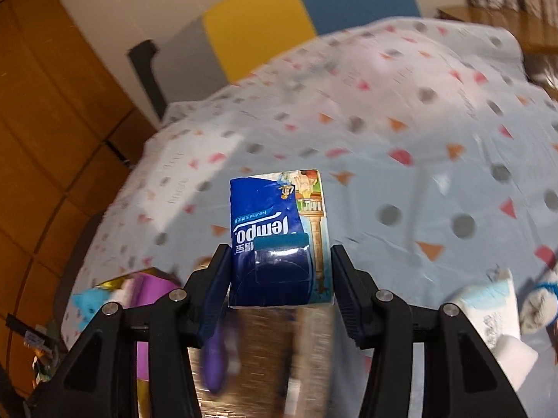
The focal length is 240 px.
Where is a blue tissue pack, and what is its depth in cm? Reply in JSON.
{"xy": [277, 237], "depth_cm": 11.0}
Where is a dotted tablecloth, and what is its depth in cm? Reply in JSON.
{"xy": [420, 148], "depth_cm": 28.7}
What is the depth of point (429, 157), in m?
0.271
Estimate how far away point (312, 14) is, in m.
0.627
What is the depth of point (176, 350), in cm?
5.0
